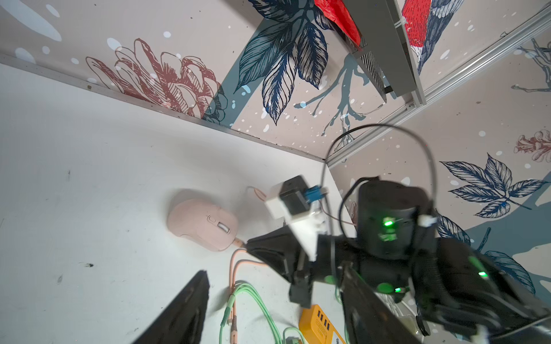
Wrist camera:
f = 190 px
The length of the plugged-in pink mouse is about 103 millimetres.
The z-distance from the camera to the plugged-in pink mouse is 274 millimetres.
